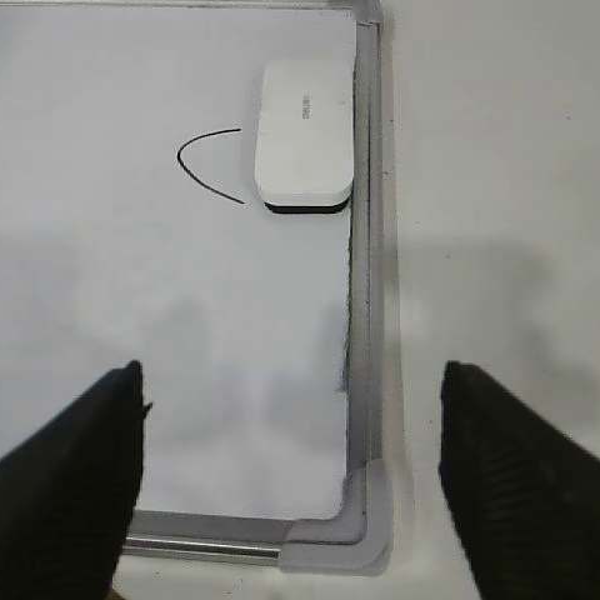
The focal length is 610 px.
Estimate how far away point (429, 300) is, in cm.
33.4
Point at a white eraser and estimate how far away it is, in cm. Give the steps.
Location: (305, 138)
Endpoints: (258, 136), (353, 136)
Size in the image = 353 - 258 = 95 px
Real size ≈ 6.0 cm
Depth = focal length * real size / size in the image = 610 * 6.0 / 95 = 38.5 cm
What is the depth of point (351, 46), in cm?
46.5
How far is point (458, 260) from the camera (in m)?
0.349
